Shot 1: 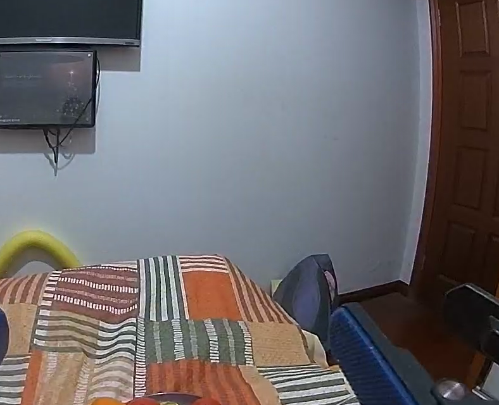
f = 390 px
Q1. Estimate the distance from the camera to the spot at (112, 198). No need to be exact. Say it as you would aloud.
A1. one hundred forty-seven centimetres

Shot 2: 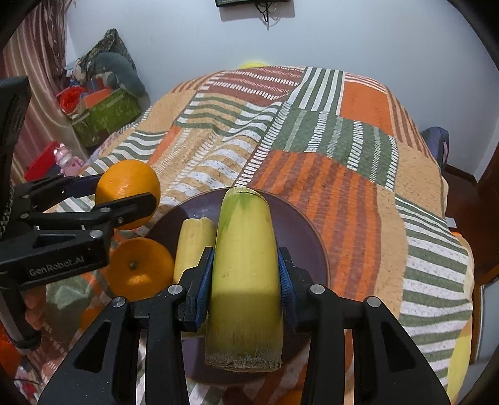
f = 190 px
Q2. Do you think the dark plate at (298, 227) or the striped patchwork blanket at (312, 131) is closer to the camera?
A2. the dark plate

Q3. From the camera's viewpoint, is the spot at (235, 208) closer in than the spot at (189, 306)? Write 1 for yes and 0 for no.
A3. 0

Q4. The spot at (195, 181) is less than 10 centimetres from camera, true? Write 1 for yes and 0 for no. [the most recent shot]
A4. 0

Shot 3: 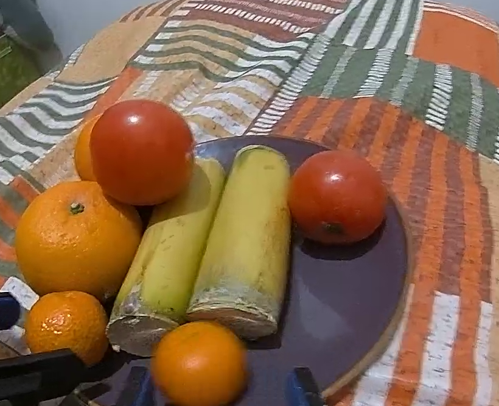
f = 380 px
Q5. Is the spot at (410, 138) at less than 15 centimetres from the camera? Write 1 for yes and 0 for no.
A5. 0

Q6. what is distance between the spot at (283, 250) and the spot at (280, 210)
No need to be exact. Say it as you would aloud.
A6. two centimetres

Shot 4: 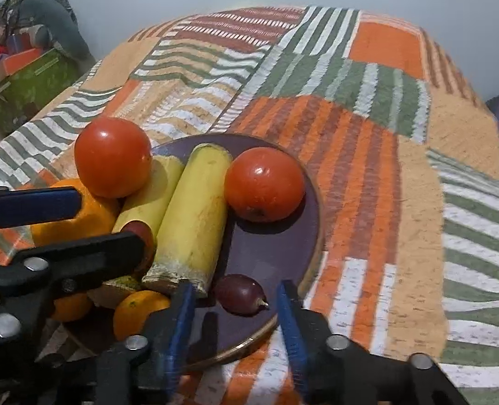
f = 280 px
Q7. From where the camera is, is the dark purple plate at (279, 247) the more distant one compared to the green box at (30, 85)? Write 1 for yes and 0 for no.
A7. 0

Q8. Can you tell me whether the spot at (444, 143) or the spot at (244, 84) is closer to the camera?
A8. the spot at (444, 143)

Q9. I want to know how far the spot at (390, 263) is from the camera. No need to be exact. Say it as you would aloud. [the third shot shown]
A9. sixteen centimetres

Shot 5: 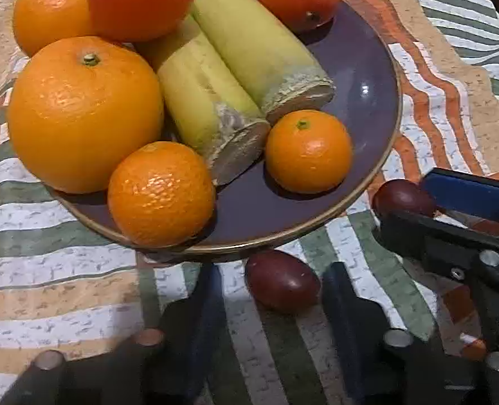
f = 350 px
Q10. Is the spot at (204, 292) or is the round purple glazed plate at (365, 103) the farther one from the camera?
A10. the round purple glazed plate at (365, 103)

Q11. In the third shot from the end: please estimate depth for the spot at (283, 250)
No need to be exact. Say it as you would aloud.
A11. sixteen centimetres

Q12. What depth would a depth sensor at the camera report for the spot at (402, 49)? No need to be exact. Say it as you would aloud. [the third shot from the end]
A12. thirty-eight centimetres

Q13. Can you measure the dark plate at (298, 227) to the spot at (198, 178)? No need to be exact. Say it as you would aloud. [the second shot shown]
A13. fourteen centimetres

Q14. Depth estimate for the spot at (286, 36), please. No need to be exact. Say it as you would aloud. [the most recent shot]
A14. fifteen centimetres

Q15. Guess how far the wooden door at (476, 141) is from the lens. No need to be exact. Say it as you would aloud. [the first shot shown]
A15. one hundred ninety-one centimetres

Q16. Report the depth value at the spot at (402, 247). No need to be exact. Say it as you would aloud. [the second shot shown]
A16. fifteen centimetres

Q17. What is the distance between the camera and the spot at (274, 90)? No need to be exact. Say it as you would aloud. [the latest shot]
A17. thirteen centimetres

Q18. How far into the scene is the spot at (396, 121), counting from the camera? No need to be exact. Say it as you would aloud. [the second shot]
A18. twenty-eight centimetres

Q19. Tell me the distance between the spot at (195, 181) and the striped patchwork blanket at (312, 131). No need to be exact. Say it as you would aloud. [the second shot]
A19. nineteen centimetres

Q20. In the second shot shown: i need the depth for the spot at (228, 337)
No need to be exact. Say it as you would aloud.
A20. seven centimetres

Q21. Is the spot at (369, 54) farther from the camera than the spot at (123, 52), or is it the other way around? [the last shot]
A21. the spot at (369, 54)

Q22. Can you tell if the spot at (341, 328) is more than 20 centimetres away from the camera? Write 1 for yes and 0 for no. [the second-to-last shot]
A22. 0

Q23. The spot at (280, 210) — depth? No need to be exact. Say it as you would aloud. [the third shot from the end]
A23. eighteen centimetres

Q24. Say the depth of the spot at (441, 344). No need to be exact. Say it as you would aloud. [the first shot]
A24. one hundred eighty-five centimetres

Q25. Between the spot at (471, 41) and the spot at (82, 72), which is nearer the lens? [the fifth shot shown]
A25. the spot at (82, 72)

